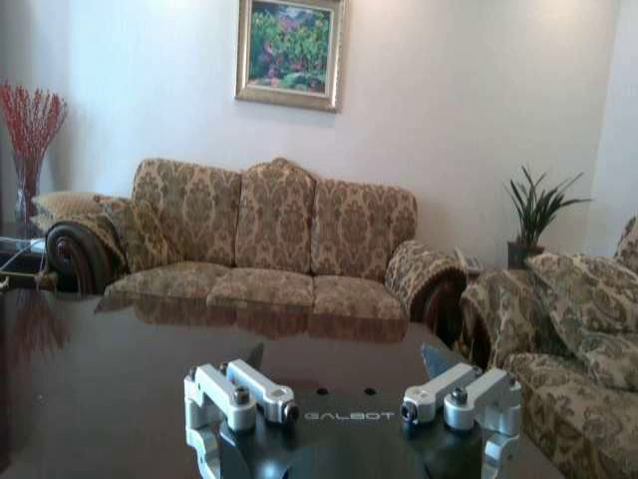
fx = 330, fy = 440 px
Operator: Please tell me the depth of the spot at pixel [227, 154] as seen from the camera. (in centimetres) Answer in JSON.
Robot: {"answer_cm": 262.4}
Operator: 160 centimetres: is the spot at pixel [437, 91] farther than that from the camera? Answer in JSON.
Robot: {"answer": true}
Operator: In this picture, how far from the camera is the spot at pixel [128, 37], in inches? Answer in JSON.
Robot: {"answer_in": 99.0}
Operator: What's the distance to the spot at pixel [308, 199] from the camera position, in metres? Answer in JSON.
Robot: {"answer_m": 2.403}
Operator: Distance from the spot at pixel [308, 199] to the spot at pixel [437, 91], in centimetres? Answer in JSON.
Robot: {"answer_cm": 127.6}
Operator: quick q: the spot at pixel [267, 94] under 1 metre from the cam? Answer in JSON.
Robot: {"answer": false}
